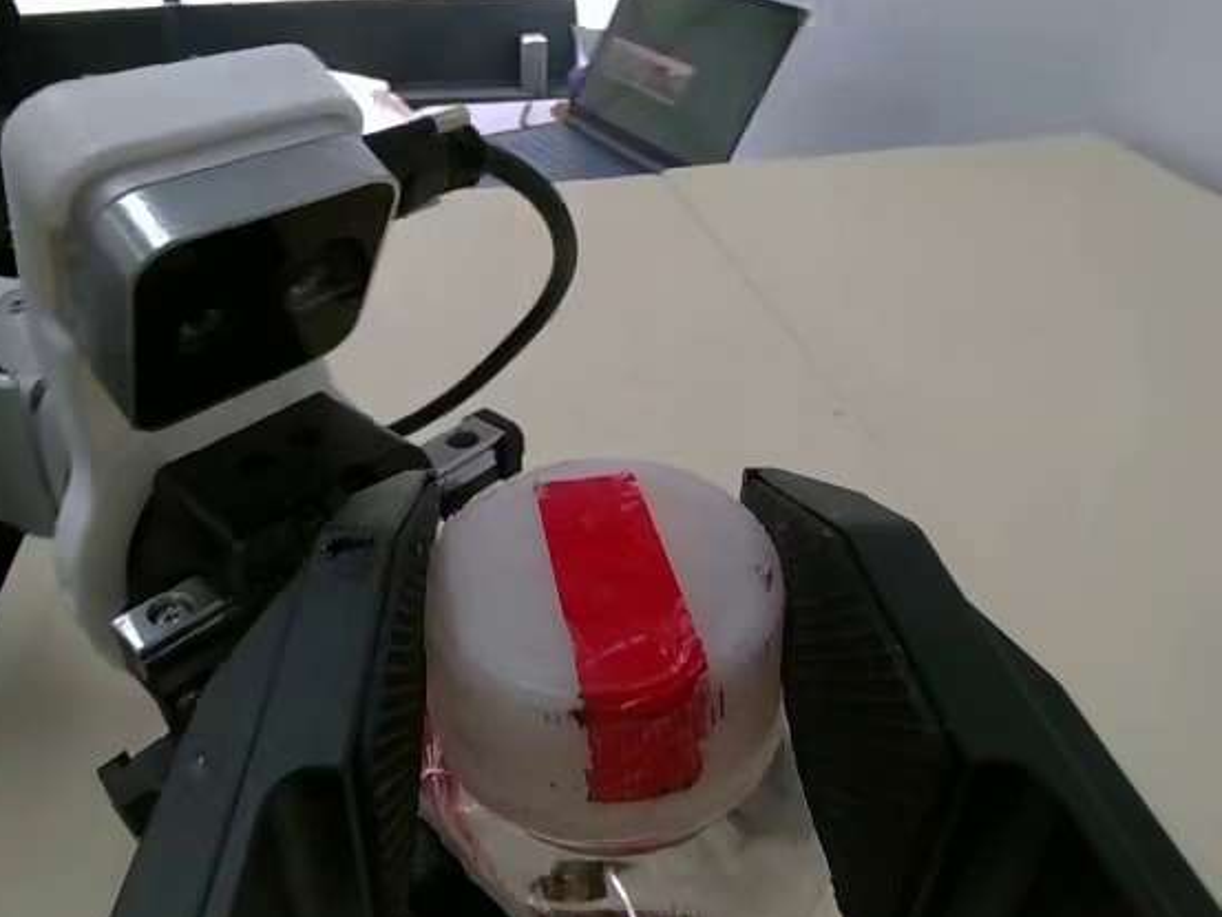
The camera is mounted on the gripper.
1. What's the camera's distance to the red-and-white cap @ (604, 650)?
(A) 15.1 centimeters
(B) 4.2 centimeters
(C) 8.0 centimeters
(C) 8.0 centimeters
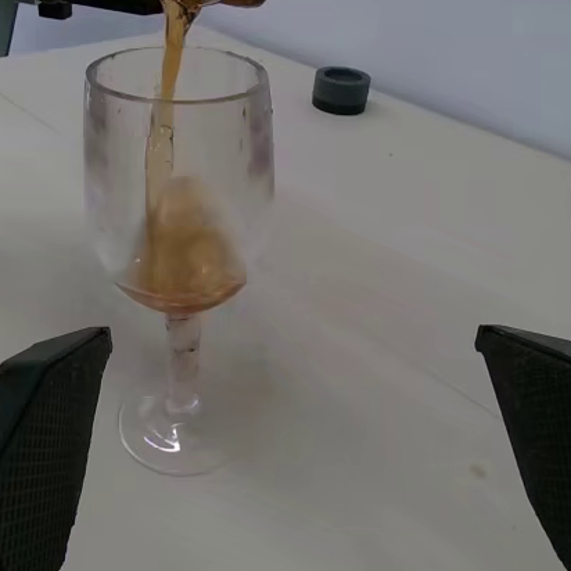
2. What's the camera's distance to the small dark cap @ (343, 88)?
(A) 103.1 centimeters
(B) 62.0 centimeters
(B) 62.0 centimeters
